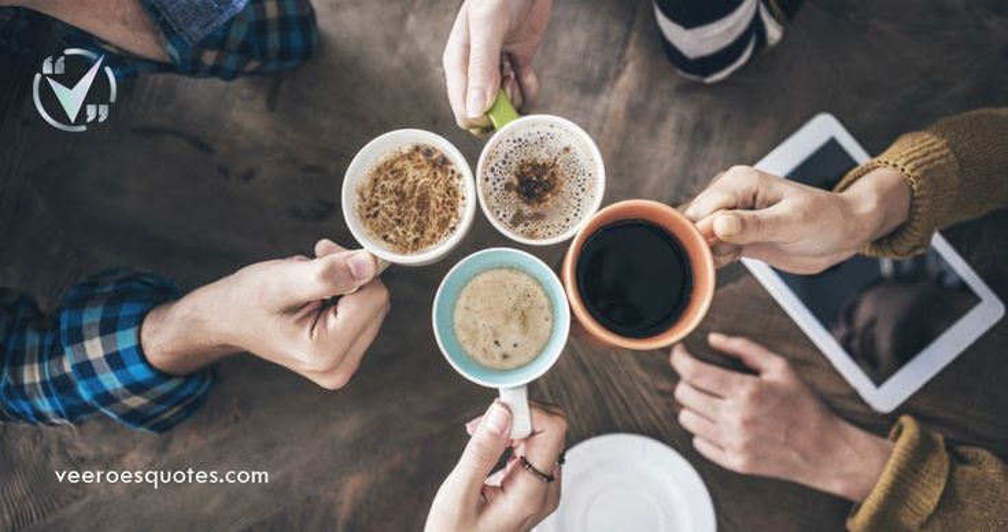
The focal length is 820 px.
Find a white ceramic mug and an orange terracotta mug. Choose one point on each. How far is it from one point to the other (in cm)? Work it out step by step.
White ceramic mug: at (516, 125), depth ≈ 51.1 cm
Orange terracotta mug: at (687, 246), depth ≈ 50.4 cm
Difference in the image plane ≈ 12.9 cm
Depth difference = 51.1 - 50.4 = 0.7 cm
Straight-line distance = √(difference in the image plane² + depth difference²) = √(12.9² + 0.7²) = 12.9 cm
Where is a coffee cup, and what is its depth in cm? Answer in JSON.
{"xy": [480, 370], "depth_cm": 52.6}
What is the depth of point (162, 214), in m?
0.649
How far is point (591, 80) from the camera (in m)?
0.649
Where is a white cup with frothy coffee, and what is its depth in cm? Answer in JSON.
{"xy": [539, 177], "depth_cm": 52.9}
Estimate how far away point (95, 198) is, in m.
0.648
